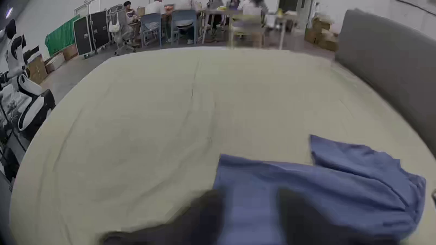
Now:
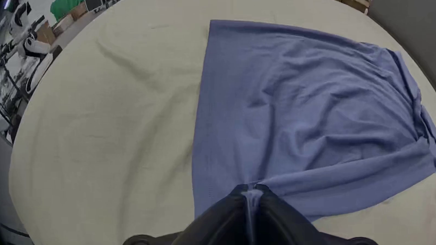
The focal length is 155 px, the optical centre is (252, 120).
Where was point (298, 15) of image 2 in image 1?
[255, 93]
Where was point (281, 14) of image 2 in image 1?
[237, 98]
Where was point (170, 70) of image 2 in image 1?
[138, 178]
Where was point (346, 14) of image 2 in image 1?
[309, 71]
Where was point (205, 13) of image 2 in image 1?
[168, 104]
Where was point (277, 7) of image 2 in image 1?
[236, 86]
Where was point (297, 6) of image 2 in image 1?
[257, 79]
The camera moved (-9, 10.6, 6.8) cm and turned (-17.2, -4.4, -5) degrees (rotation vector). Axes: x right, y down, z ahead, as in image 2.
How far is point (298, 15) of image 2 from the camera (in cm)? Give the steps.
In image 1: (255, 93)
Lens distortion: too large to triangulate
Depth ≈ 44.6 cm
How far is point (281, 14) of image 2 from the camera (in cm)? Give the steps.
In image 1: (237, 98)
Lens distortion: too large to triangulate
Depth ≈ 42.0 cm
